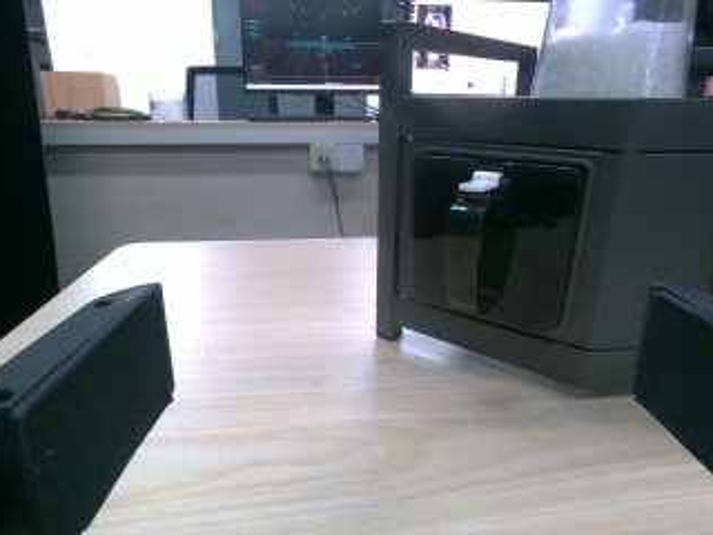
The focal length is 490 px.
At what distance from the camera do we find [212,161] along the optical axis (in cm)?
151.6

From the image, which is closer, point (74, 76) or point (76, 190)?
point (76, 190)

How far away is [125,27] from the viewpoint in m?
3.50

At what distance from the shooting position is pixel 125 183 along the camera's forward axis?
149.7 centimetres

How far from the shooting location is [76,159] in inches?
57.27

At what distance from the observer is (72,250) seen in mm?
1531

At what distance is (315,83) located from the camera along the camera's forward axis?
1778mm

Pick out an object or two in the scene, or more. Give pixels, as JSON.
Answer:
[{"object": "black latch", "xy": [480, 239]}]

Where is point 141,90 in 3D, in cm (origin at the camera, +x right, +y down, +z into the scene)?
(-161.6, -133.1, 361.3)

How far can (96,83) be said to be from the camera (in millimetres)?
3365

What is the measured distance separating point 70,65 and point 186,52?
86.5 cm

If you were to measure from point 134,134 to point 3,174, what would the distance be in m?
0.39

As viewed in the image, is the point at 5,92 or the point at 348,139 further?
the point at 348,139

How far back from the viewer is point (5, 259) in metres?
1.15

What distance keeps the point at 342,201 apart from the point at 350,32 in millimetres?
648

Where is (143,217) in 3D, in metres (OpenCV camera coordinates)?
(-0.679, -0.160, 1.536)

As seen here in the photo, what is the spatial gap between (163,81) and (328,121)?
2582mm

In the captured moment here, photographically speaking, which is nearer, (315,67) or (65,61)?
(315,67)
